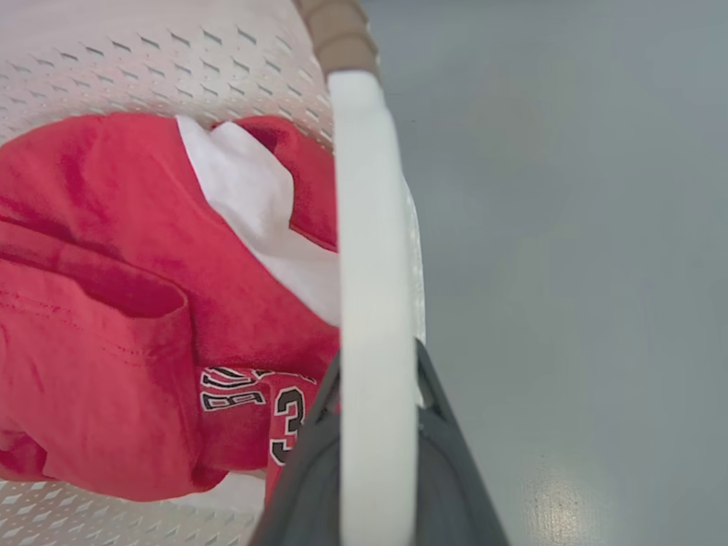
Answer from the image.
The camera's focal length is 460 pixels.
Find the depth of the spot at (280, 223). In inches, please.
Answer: 6.4 in
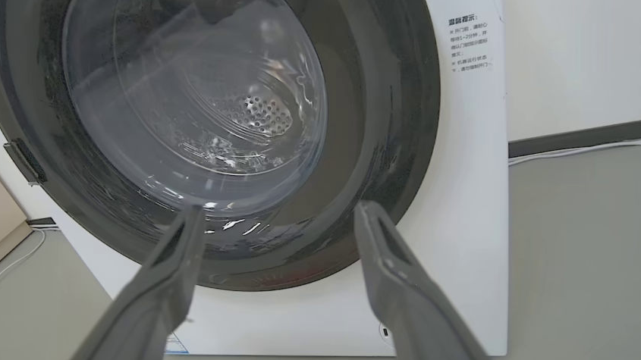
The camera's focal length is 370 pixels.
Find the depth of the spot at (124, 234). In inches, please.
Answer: 18.0 in
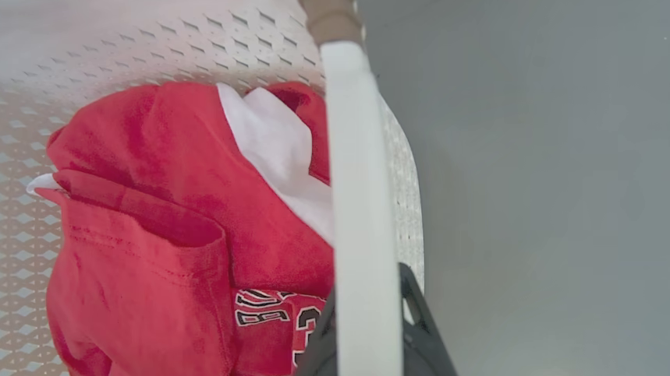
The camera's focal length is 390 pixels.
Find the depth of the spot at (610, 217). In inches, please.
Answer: 7.3 in
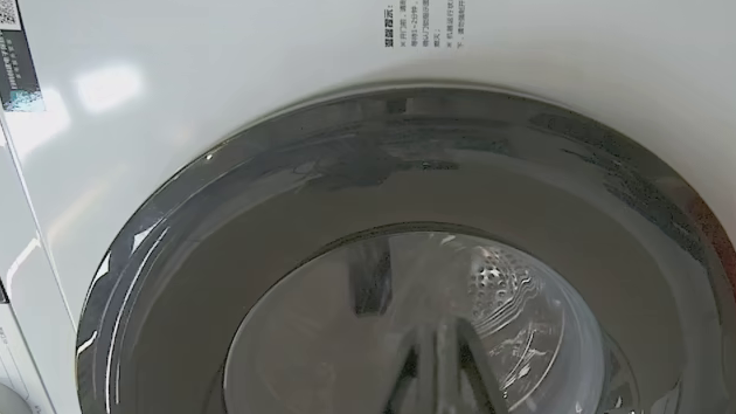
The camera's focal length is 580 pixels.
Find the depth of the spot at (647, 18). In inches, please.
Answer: 12.1 in
